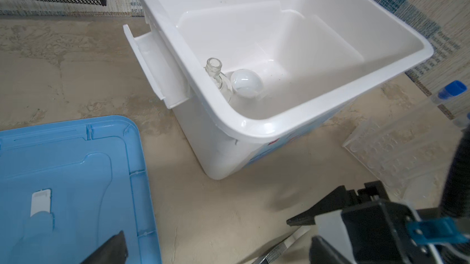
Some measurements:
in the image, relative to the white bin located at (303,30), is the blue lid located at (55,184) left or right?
Left
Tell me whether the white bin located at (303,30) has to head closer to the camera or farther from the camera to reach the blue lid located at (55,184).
Closer
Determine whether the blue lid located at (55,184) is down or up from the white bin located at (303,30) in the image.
Down
